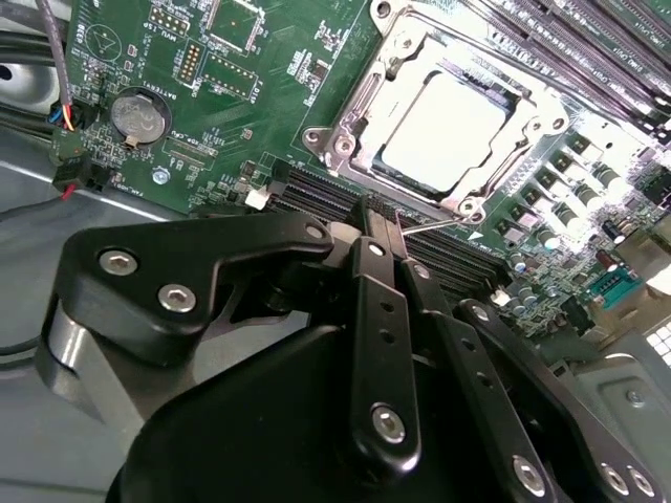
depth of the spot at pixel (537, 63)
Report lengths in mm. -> 165
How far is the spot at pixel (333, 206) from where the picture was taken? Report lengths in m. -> 0.198
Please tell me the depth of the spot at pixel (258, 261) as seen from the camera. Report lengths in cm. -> 9.7
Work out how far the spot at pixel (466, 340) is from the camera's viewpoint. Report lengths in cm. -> 9.6
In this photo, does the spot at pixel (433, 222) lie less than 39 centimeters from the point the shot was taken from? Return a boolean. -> true
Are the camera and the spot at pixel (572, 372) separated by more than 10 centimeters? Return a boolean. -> true
